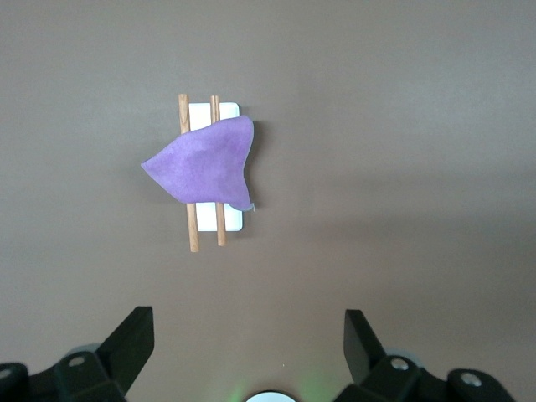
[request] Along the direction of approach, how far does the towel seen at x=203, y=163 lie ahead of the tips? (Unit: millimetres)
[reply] Around 337 millimetres
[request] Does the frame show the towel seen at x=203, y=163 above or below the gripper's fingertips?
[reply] Above
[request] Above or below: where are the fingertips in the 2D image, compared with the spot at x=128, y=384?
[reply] Above
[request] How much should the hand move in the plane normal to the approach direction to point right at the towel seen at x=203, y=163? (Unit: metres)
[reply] 0.091 metres to the left; 0.095 metres up
